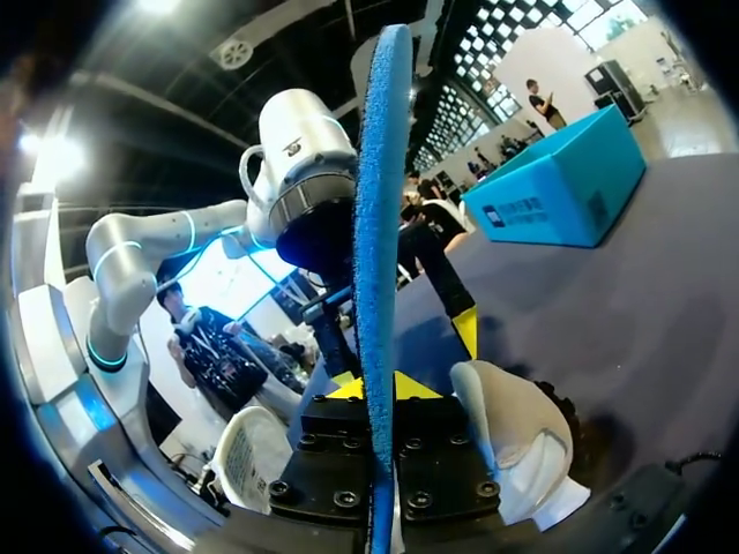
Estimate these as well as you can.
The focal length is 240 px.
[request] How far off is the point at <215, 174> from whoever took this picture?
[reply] 14.6 feet
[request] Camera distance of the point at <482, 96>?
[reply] 16.7 feet
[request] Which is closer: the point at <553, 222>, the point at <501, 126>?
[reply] the point at <553, 222>
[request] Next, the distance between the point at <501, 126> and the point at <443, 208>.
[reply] 20.6 feet
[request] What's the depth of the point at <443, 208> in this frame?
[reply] 5.0 feet
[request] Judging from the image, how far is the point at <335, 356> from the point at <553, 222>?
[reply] 1.2 feet
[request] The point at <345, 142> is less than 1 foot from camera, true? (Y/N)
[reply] Y
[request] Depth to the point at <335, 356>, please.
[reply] 0.6 feet
